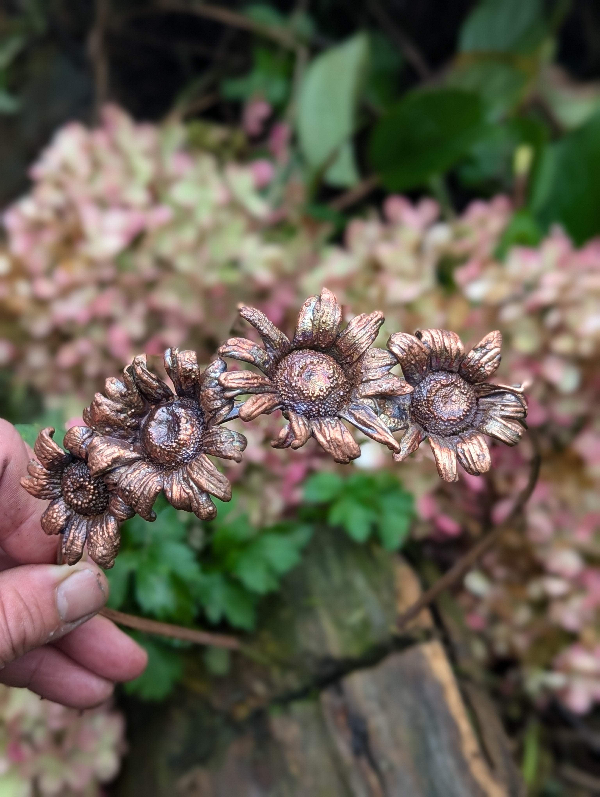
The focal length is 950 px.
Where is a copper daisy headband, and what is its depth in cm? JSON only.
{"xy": [284, 379], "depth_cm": 24.8}
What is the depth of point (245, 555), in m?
0.357
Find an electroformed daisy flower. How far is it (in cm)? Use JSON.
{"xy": [315, 377], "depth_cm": 24.8}
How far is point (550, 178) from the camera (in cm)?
50.9
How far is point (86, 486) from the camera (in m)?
0.254
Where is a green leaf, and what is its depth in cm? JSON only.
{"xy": [332, 110], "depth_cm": 50.3}
